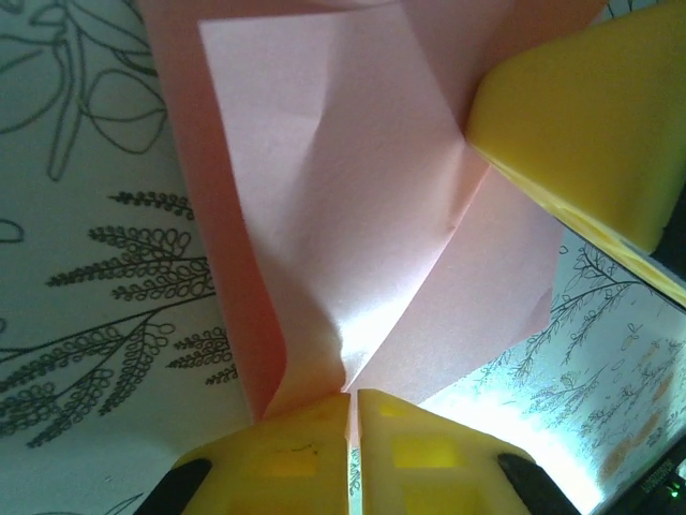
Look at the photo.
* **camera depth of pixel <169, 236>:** 6 cm.
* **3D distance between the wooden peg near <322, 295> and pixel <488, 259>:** Not in the image.
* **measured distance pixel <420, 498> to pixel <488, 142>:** 6 cm.
